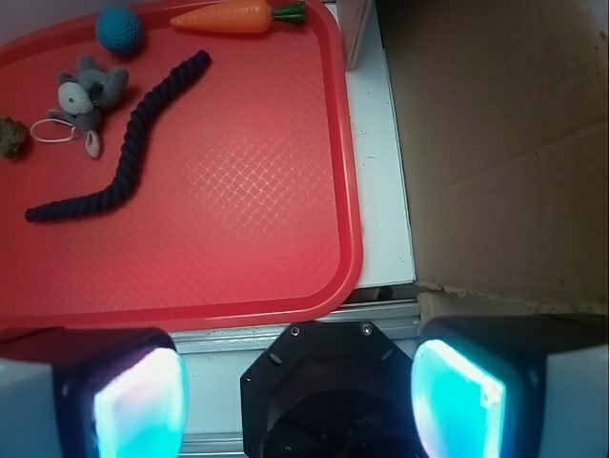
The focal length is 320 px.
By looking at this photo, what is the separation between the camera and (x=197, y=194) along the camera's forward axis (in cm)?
28.6

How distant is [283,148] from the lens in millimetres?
290

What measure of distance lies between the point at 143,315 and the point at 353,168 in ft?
0.753

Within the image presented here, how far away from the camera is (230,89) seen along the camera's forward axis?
293 millimetres

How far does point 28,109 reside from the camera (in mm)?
289

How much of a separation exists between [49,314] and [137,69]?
248mm

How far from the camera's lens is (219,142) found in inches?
11.40

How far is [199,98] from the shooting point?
29.2 centimetres

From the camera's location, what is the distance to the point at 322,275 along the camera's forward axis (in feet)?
0.932

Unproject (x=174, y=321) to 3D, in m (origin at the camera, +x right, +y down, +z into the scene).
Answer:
(-0.101, 0.077, 0.273)

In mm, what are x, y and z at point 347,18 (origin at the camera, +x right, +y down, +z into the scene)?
(50, -185, 261)

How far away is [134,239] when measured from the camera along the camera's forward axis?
11.15 inches

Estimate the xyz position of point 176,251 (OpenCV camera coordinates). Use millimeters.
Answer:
(-102, 16, 283)

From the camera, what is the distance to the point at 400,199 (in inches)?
11.37

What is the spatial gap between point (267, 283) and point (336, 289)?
0.062 metres

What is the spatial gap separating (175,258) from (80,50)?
0.764ft

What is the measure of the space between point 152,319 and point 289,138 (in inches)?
8.04

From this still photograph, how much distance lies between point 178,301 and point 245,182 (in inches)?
4.86
